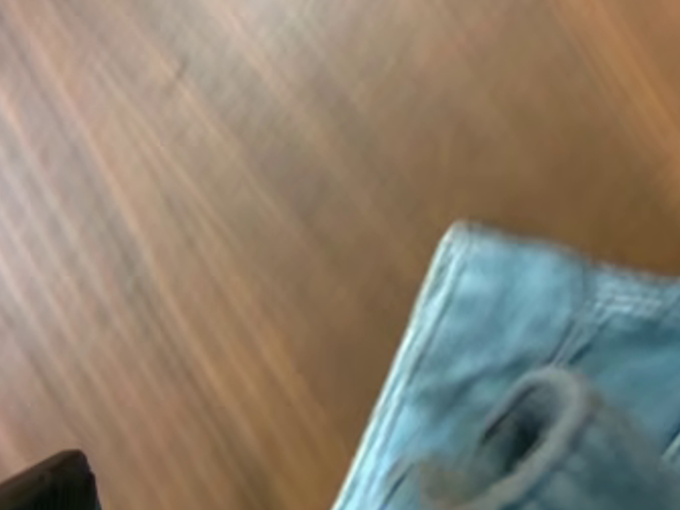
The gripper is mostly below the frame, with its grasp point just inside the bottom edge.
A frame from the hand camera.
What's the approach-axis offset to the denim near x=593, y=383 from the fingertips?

Roughly 92mm.

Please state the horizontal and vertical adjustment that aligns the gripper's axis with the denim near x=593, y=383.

53mm right, 51mm down.

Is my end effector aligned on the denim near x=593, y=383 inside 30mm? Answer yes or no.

No

